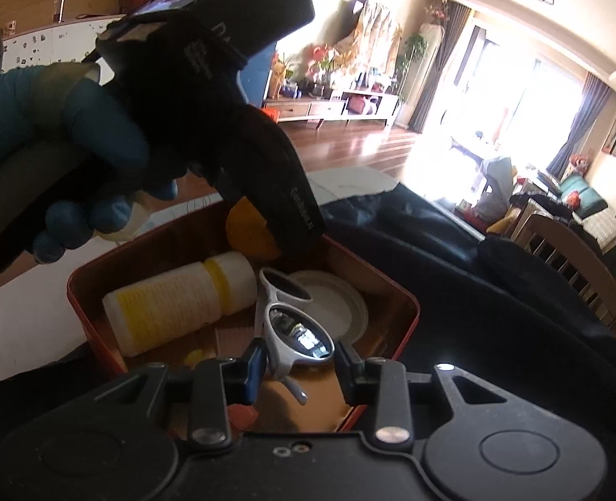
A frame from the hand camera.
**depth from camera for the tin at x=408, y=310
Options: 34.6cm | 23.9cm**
23.9cm

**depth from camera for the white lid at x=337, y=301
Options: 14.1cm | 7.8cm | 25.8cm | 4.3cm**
25.8cm

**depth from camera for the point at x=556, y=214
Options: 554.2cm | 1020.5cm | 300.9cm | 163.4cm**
163.4cm

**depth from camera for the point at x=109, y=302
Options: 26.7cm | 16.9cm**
16.9cm

